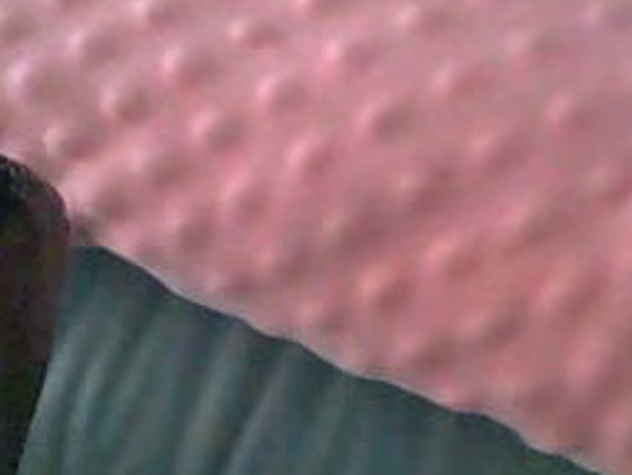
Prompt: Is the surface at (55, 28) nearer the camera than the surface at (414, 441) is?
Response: yes

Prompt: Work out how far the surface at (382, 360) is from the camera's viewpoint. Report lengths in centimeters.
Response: 24.5

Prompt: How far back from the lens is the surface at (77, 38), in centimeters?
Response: 25.2

